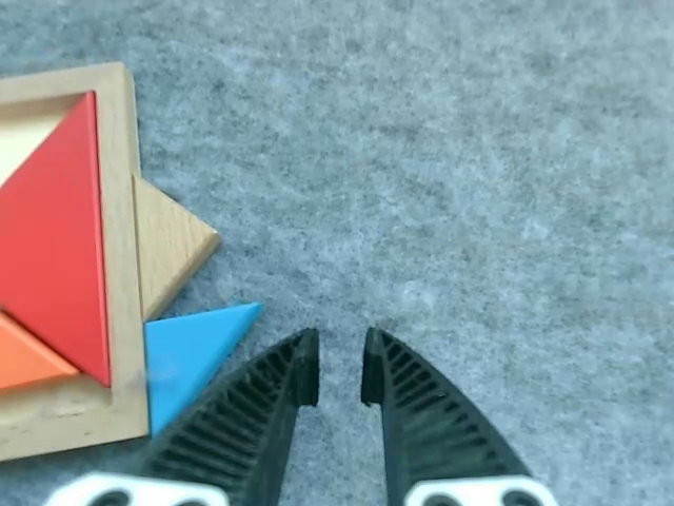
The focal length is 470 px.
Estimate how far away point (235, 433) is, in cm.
8.7
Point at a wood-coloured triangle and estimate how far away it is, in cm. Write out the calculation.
Location: (167, 242)
Endpoints: (139, 248), (217, 244)
Apparent span = √((217 - 139)² + (248 - 244)²) = 78 px
Physical span ≈ 2.2 cm
Depth = focal length × physical span / apparent span = 470 × 2.2 / 78 = 13.3 cm
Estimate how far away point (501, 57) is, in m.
0.170
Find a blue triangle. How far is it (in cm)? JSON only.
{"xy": [189, 348], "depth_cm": 13.5}
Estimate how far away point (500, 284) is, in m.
0.149
